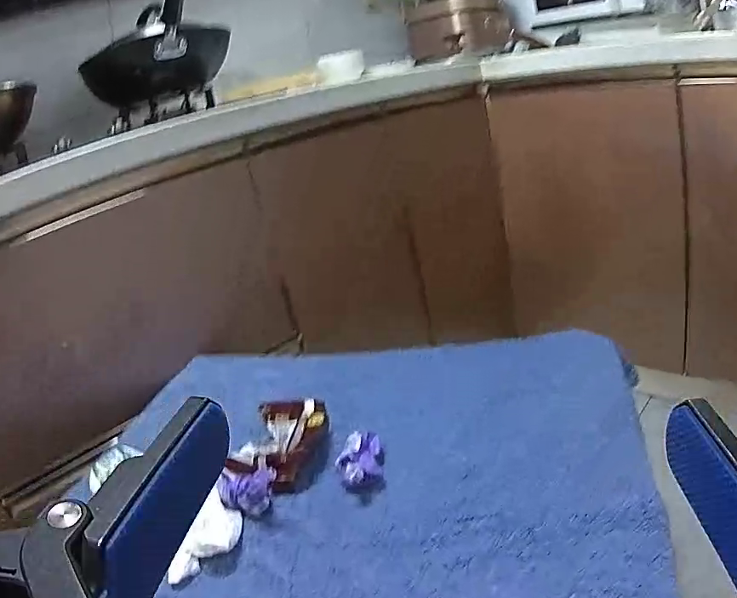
### How much distance separates the camera from pixel (78, 241)? In cm, please. Tell me briefly.
The camera is separated from pixel (78, 241) by 62.1 centimeters.

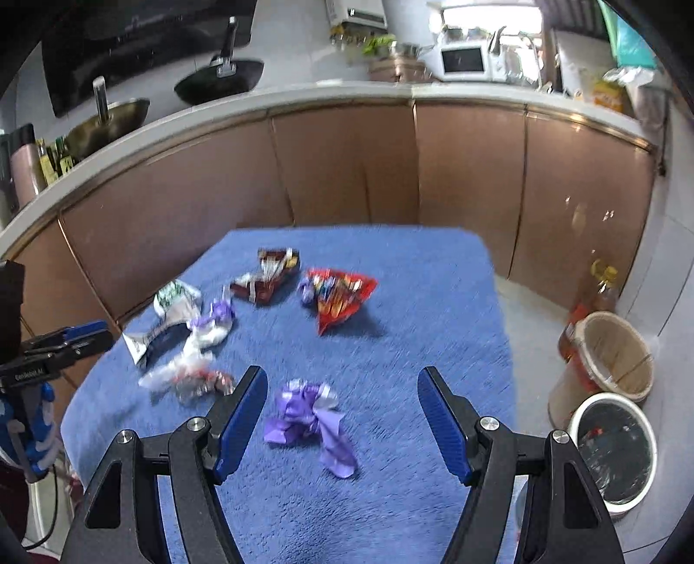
### How much distance separates the camera from pixel (447, 438)? In cm, please. Tell me briefly.
The camera is separated from pixel (447, 438) by 7.6 centimeters.

